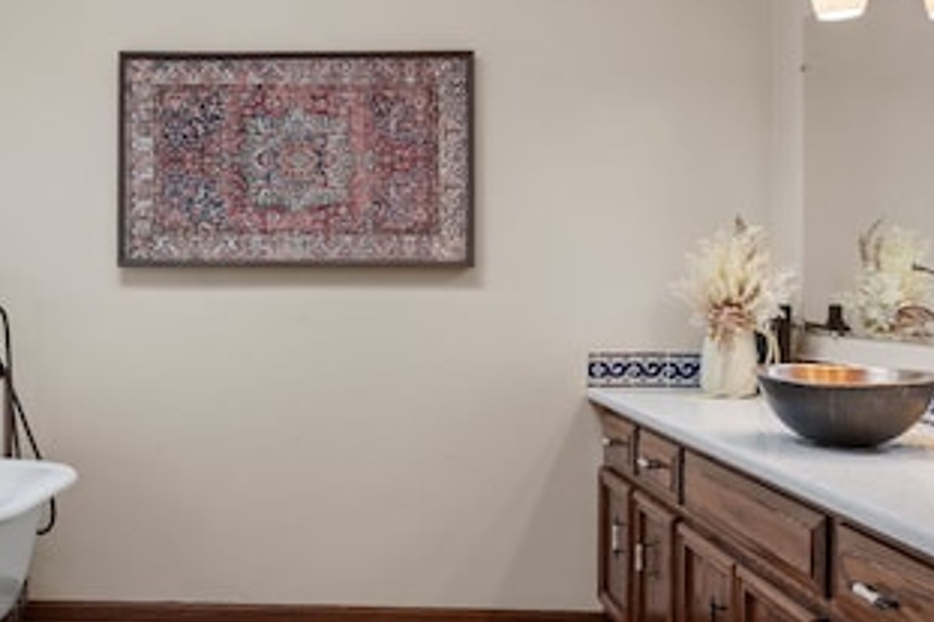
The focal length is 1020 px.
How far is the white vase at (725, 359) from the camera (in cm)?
304.9
